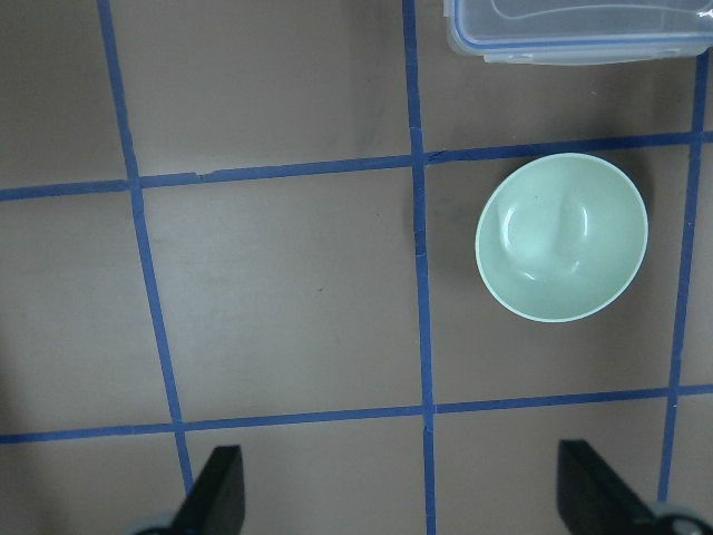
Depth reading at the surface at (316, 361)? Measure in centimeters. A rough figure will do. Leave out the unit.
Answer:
49
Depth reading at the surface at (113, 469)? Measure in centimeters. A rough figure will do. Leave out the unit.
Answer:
52
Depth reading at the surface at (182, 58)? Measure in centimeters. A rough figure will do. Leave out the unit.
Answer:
42
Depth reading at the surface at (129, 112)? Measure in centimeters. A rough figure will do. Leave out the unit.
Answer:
43
